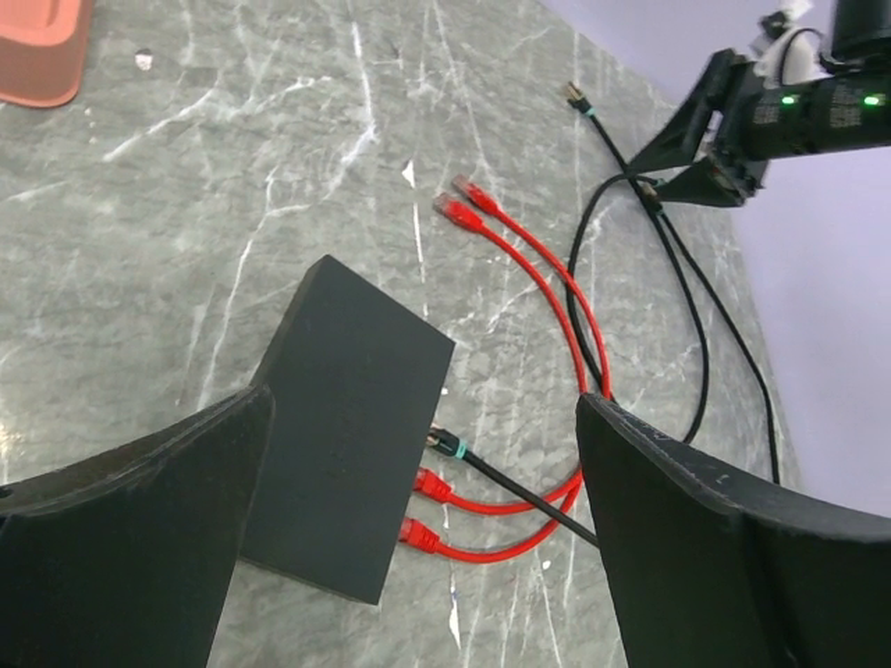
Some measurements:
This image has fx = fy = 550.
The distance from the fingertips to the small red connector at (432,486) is one hundred eighty-two millimetres.
